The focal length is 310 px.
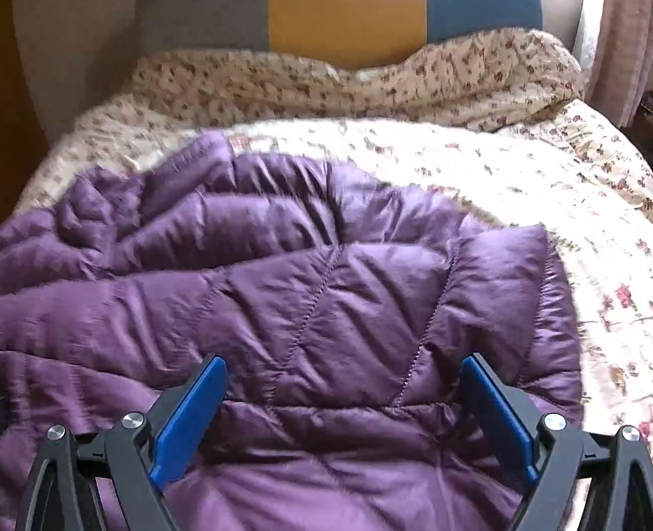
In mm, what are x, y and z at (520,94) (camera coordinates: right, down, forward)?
(477, -435, 575)

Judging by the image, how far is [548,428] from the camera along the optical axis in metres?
0.057

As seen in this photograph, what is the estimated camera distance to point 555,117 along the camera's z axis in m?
0.558

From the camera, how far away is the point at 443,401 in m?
0.107

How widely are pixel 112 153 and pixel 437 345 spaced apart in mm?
590

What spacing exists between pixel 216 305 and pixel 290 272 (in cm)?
3.8

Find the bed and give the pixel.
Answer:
(619, 250)

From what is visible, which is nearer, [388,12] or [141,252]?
[141,252]

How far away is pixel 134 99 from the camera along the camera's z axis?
0.581m

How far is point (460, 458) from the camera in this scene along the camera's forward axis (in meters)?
0.097

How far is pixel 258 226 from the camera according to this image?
0.547 feet

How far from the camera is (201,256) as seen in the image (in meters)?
0.164

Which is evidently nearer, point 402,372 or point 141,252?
point 402,372

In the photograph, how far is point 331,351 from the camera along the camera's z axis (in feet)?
0.383

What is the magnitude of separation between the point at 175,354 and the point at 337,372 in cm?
7.6

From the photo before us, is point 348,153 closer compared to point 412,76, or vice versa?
point 348,153

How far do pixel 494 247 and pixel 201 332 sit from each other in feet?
0.480

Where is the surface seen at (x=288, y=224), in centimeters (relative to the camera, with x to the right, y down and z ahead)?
(-2.1, -2.2, 16.7)
